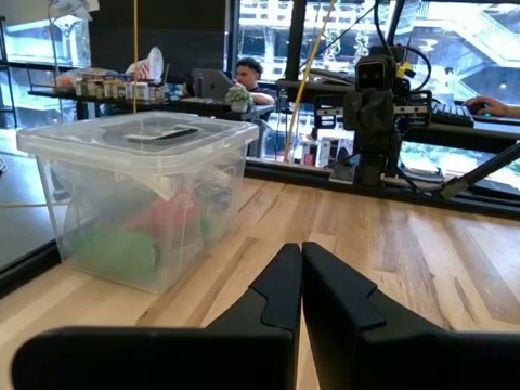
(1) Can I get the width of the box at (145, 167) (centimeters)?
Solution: around 25.9 centimeters
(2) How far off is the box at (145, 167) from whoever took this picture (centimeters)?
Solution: around 33.0 centimeters
